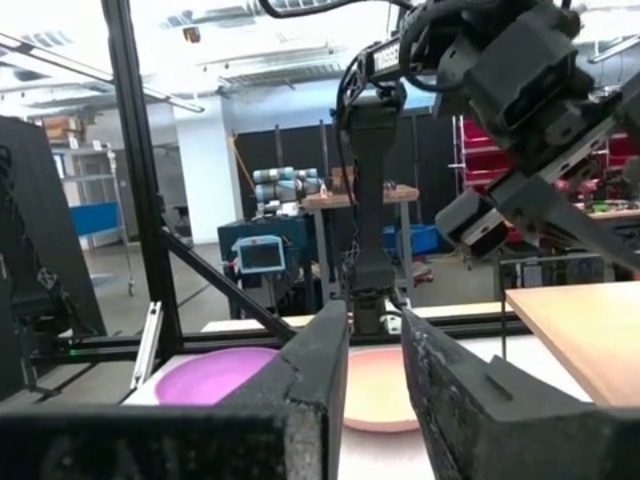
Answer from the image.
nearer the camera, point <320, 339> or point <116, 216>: Point <320, 339>.
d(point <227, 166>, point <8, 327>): 3.1 meters.
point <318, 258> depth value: 3.0 meters.
